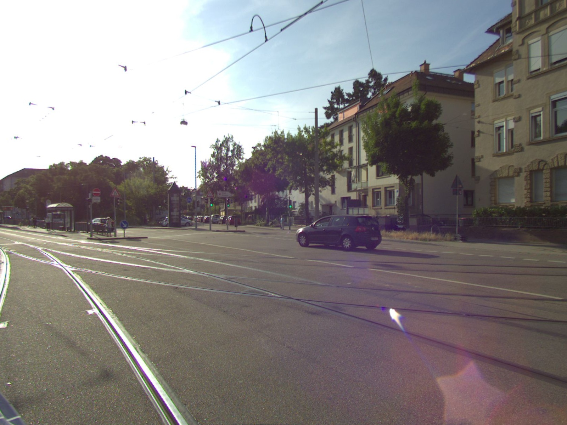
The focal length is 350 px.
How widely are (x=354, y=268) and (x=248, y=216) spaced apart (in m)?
57.7

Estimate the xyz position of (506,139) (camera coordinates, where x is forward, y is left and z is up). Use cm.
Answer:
(2574, -1569, 504)

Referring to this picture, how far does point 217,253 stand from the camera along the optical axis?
13.3 metres

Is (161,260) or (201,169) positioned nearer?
(161,260)

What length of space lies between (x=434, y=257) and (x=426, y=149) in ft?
34.0

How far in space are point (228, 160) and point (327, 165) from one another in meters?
38.3

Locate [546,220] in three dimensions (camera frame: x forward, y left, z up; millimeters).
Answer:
(18093, -12893, -367)

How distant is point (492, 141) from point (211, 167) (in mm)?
50797

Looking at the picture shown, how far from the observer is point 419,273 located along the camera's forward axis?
27.7 feet

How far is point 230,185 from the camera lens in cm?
6955

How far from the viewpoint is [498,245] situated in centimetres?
1549

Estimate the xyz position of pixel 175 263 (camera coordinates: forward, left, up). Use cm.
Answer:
(1053, 328, -150)

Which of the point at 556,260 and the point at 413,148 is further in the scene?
the point at 413,148

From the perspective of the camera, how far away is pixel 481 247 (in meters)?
15.2

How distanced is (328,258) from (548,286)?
600 centimetres

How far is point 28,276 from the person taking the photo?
27.5 ft

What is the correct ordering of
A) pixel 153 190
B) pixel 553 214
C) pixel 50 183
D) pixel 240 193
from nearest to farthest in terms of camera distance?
1. pixel 553 214
2. pixel 153 190
3. pixel 240 193
4. pixel 50 183

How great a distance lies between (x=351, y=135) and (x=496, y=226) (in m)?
26.7

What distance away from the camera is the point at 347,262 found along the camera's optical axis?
35.1 ft

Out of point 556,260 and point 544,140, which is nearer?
point 556,260

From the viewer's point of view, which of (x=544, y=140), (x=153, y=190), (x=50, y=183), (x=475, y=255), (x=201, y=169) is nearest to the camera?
(x=475, y=255)

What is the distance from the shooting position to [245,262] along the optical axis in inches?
426

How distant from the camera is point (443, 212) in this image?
3474 cm
